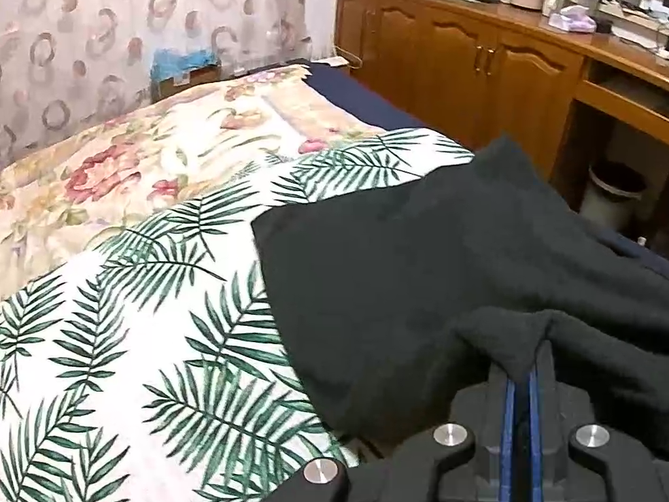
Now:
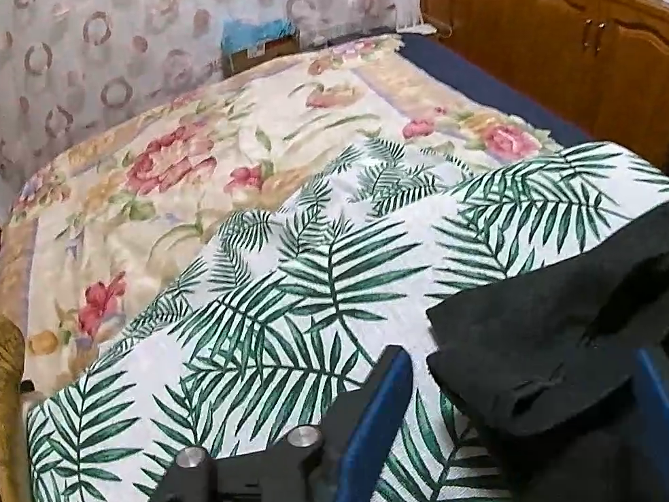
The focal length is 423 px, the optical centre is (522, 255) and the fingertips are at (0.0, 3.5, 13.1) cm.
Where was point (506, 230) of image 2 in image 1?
[319, 182]
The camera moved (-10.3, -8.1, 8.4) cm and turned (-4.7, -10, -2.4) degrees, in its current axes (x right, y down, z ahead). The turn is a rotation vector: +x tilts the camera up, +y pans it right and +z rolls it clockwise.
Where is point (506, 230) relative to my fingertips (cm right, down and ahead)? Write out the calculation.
Same point in image 1: (319, 182)
Lens distortion: too large to triangulate
Estimated depth ≈ 26.8 cm
Right of the camera = (x - centre x) * depth / focal length = (506 - 522) * 26.8 / 423 = -1.0 cm
Down from the camera = (y - centre y) * depth / focal length = (230 - 255) * 26.8 / 423 = -1.6 cm
From the fingertips = (right, down, depth) - fingertips = (-1.0, -1.6, 26.8) - (0.0, 3.5, 13.1) = (-1.0, -5.1, 13.7) cm
Between the fingers? no
